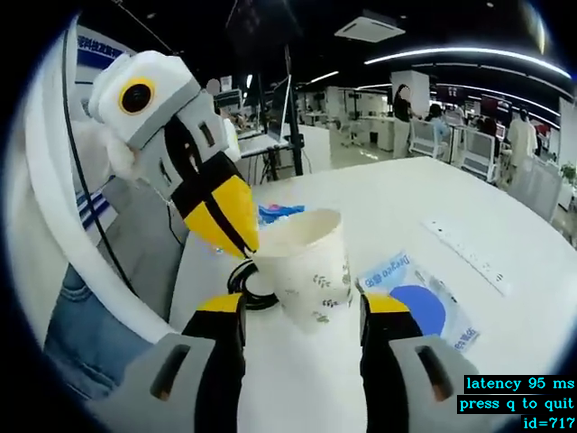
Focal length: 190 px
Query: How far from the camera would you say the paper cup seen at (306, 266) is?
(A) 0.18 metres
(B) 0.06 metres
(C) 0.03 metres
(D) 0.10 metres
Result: D
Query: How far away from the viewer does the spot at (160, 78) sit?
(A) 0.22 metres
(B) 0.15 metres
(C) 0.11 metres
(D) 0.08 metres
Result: D
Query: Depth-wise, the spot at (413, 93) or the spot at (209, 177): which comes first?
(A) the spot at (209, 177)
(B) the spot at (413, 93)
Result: A
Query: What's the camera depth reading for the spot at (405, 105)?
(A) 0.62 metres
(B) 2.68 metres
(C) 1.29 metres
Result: B
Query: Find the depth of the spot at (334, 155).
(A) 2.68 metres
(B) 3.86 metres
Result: B
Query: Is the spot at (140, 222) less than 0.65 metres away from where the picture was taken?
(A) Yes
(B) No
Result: A
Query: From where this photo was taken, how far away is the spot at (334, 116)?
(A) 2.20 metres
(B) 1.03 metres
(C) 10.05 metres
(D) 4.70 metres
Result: D
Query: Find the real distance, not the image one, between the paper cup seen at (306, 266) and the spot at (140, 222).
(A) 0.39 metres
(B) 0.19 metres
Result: A
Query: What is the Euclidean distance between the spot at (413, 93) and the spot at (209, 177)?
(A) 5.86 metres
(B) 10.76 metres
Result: A
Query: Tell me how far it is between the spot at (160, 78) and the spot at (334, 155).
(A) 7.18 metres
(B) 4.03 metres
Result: B
